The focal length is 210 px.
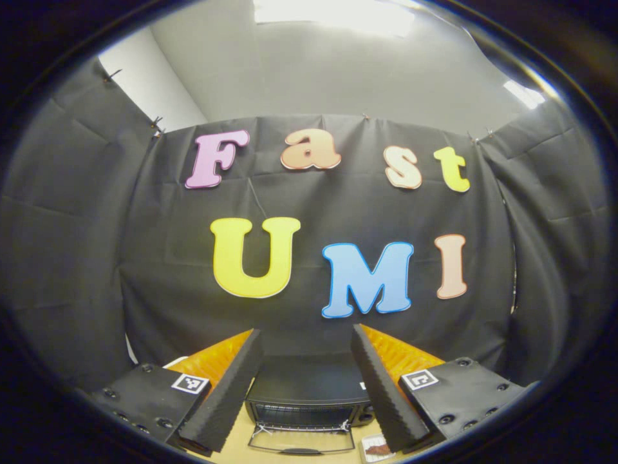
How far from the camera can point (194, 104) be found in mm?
1776

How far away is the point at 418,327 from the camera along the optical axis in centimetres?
66.0

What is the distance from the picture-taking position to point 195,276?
0.693 metres

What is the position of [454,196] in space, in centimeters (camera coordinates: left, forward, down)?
(-66.6, 76.0, -18.8)

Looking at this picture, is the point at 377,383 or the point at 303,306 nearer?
the point at 377,383

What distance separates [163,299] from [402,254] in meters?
0.993

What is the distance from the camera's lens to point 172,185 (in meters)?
0.784

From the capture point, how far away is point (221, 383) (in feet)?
0.216

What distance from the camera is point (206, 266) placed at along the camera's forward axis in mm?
707

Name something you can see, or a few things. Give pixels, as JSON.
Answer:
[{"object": "tray", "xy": [375, 446]}, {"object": "oven", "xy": [306, 403]}]

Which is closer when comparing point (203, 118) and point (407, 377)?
point (407, 377)

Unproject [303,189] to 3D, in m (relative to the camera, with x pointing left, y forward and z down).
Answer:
(0.020, 0.780, -0.185)

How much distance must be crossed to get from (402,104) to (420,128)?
1.533 metres

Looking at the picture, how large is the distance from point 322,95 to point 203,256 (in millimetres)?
2267

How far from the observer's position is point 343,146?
82.0cm

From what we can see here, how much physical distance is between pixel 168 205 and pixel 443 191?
123.4 cm

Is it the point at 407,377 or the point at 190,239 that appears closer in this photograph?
the point at 407,377

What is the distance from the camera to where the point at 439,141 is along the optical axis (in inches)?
32.28
